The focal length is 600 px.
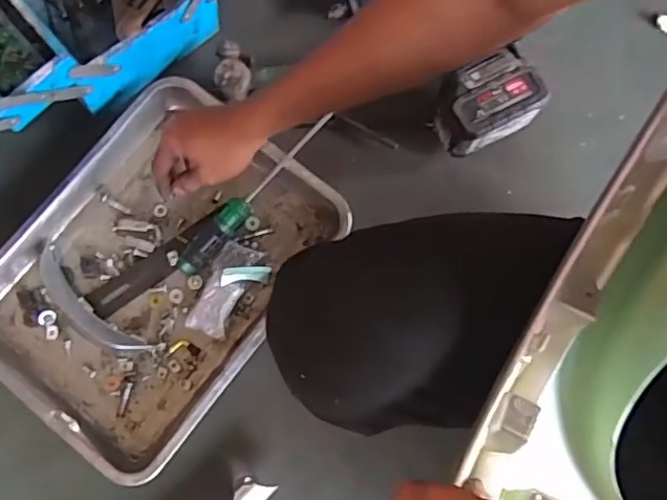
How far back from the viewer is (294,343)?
14.48 inches

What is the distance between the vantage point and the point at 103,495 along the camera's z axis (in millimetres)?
628

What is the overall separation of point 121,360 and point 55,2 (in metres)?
0.47

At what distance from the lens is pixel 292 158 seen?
2.213 ft

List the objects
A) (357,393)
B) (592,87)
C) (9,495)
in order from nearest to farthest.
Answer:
(357,393) < (9,495) < (592,87)

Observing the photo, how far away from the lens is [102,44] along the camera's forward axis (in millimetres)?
718

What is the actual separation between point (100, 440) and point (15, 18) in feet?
1.50

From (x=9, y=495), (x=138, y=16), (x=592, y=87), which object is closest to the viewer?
(x=9, y=495)

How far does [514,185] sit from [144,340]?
486 mm

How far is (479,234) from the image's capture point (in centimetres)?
44.1

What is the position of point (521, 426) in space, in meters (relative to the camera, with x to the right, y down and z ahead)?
(0.104, 0.100, 0.360)

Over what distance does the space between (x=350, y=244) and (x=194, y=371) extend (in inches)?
12.78

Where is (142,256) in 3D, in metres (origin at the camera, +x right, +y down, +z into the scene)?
(-0.227, 0.007, 0.680)

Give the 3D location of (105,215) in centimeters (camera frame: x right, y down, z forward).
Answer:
(-27.3, -4.1, 68.0)

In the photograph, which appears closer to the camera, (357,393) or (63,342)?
(357,393)

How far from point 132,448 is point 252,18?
0.55m

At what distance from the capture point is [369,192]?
74.7 cm

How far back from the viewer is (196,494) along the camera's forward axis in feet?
2.07

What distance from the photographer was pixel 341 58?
465mm

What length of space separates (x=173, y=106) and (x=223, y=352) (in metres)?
0.30

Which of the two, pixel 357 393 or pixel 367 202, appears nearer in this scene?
pixel 357 393

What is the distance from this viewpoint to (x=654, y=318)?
1.327 feet

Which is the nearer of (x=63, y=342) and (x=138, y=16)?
(x=63, y=342)
